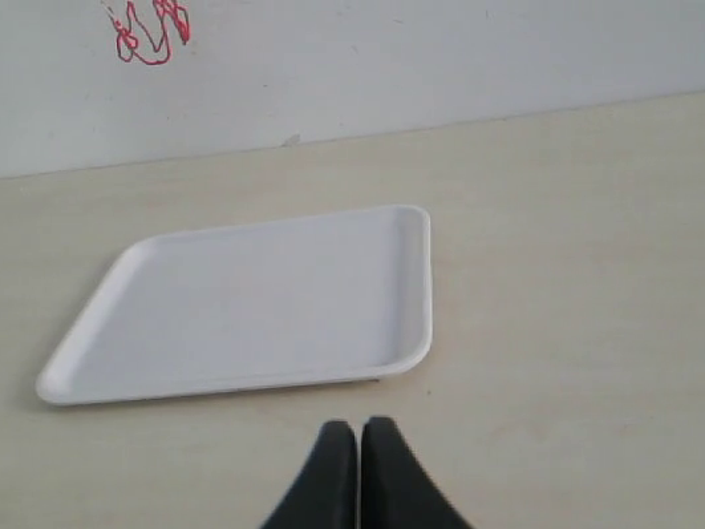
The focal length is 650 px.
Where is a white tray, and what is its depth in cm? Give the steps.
Position in the image: (310, 299)
Opposite edges: (76, 321), (431, 287)
Size in pixels = sqrt((431 - 76)**2 + (321 - 287)**2) = 357 px
Actual size ~ 26.3 cm
Depth = focal length * actual size / size in pixels = 650 * 26.3 / 357 = 47.9 cm
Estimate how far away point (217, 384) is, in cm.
40.4
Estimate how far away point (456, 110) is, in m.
0.666
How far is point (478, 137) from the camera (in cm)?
63.6
